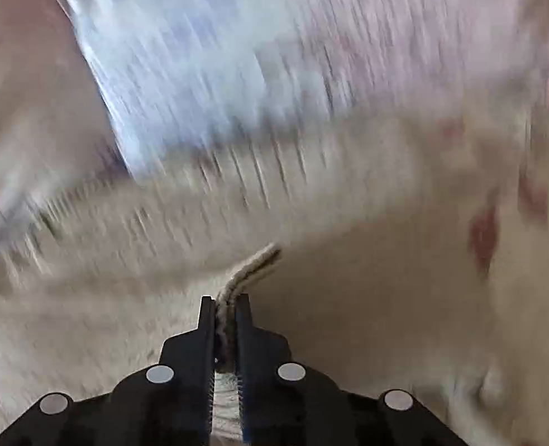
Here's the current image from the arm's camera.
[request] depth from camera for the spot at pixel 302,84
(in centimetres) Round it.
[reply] 21 centimetres
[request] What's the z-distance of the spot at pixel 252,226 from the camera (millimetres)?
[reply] 201 millimetres
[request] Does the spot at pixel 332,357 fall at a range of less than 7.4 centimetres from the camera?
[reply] no
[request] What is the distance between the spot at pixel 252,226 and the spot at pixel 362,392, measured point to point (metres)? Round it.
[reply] 0.11 metres
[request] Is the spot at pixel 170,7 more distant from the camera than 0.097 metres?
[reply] yes
